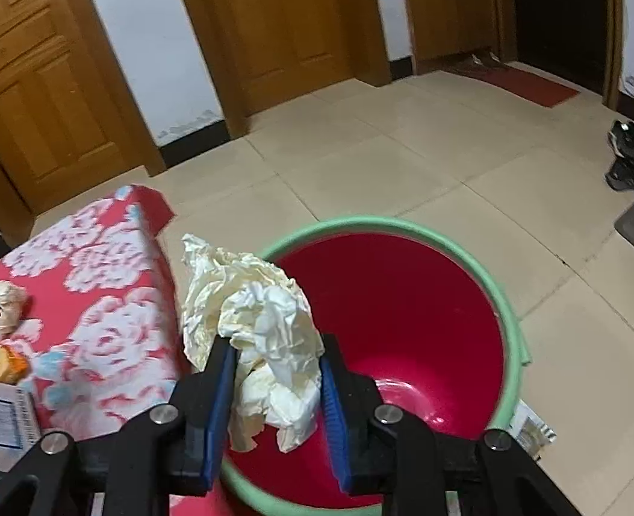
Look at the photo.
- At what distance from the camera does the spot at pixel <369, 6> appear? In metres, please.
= 1.61
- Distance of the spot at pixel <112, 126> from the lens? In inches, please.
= 63
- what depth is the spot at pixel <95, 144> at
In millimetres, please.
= 1614
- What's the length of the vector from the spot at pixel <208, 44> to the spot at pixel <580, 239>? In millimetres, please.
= 1639
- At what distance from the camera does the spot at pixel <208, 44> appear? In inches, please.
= 56
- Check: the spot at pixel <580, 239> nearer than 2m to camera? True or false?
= True
